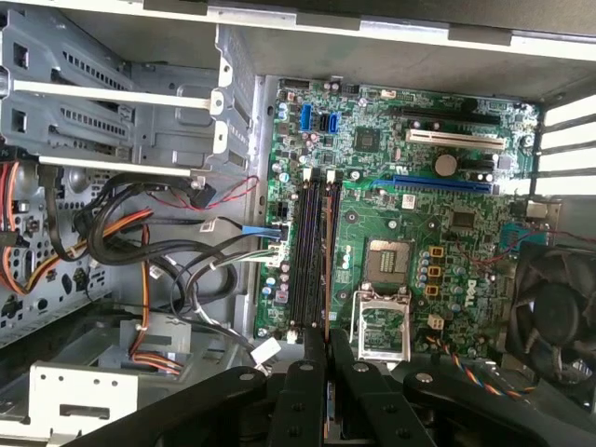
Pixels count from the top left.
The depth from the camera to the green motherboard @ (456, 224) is 34 cm.
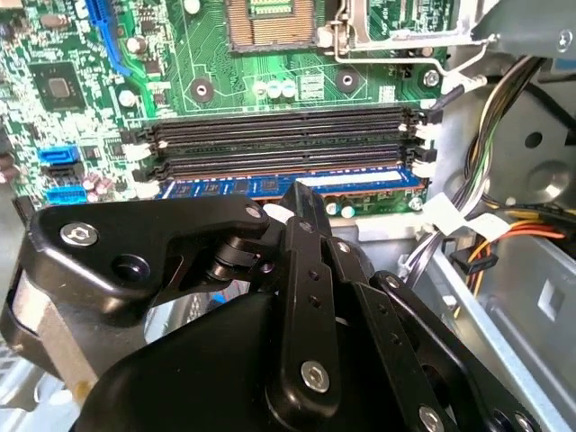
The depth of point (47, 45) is 17 cm.
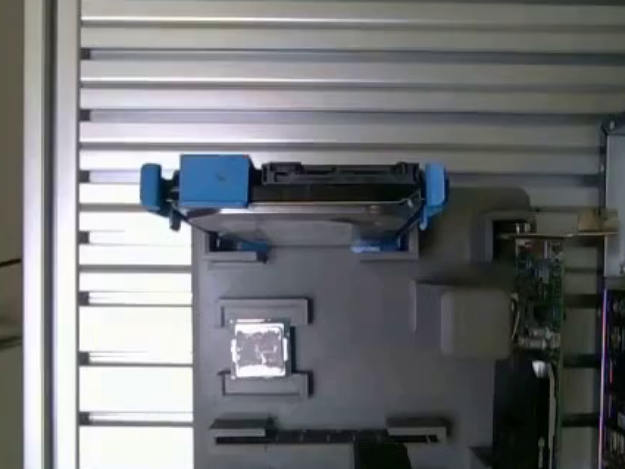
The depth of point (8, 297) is 121 cm.
